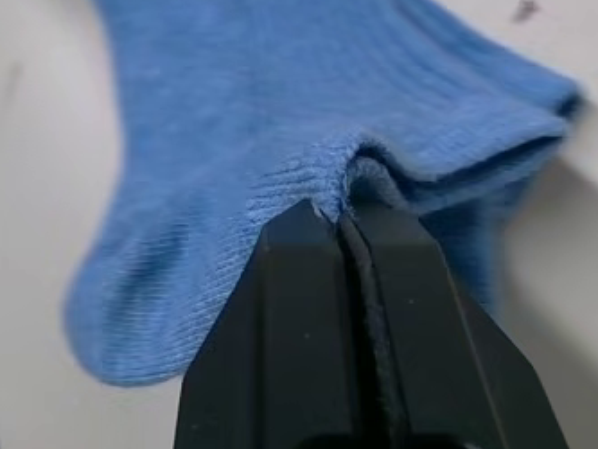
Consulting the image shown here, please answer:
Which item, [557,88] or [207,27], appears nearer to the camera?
[557,88]

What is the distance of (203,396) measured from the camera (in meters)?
0.065

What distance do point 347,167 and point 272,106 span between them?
0.212 ft

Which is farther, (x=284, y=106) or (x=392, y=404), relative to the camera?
(x=284, y=106)

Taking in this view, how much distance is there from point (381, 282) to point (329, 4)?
112mm

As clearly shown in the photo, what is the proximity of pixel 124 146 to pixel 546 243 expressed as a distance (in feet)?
0.339

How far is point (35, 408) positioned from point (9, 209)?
56 mm

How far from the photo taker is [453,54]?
153 mm

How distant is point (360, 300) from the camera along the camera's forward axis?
0.073m

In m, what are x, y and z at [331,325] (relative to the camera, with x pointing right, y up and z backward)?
(0.003, -0.009, -0.067)

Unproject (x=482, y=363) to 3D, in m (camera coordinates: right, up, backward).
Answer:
(0.017, -0.013, -0.067)

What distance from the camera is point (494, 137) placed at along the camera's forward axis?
127mm

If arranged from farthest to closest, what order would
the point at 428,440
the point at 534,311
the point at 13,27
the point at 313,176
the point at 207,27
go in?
the point at 13,27 → the point at 207,27 → the point at 534,311 → the point at 313,176 → the point at 428,440

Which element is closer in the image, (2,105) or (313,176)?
(313,176)

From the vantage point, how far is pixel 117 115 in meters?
0.188

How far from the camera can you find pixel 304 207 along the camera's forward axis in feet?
0.299

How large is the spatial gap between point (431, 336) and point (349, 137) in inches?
1.66

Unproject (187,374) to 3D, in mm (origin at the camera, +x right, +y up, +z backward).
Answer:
(-10, -14, -67)

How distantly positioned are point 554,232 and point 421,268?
0.242ft

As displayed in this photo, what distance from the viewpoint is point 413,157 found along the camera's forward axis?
0.404ft

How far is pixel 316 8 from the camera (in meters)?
0.168

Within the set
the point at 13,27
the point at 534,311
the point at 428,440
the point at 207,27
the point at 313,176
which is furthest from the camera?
the point at 13,27

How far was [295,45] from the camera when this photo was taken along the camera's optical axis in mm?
165
